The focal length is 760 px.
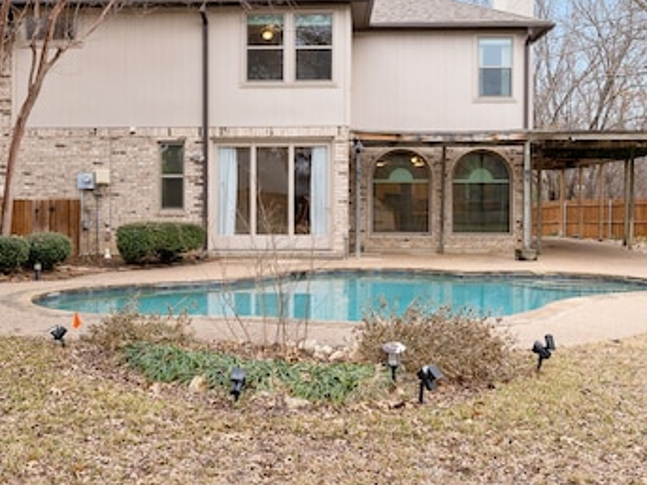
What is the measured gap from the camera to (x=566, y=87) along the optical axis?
29.5m

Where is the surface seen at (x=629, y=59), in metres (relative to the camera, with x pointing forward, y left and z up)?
(27.87, -10.96, 6.59)

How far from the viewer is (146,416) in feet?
14.7

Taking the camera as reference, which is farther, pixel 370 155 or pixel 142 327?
pixel 370 155

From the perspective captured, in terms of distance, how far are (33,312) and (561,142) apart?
11.5m

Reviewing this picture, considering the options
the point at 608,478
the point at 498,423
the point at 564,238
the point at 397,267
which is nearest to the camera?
the point at 608,478

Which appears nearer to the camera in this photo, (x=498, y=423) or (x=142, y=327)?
(x=498, y=423)

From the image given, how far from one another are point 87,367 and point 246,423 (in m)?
1.81

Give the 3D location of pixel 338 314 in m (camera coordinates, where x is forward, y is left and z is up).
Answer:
(9.60, -0.18, -0.89)

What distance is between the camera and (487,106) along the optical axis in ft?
54.7

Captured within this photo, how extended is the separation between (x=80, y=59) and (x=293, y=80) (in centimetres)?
440

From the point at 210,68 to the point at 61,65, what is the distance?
123 inches

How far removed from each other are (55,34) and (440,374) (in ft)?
42.5

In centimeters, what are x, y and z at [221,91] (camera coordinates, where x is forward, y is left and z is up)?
(1518, 205, 303)

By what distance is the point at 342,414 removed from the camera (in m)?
4.66

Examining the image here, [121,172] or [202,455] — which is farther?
[121,172]

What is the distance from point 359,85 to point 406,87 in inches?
40.5

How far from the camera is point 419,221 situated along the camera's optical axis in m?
17.5

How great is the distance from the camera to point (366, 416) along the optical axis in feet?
15.1

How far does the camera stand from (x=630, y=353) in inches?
252

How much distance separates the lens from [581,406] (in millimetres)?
4865

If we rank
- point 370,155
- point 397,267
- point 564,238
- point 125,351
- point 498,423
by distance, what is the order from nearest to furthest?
point 498,423 → point 125,351 → point 397,267 → point 370,155 → point 564,238

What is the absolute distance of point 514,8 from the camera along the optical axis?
723 inches
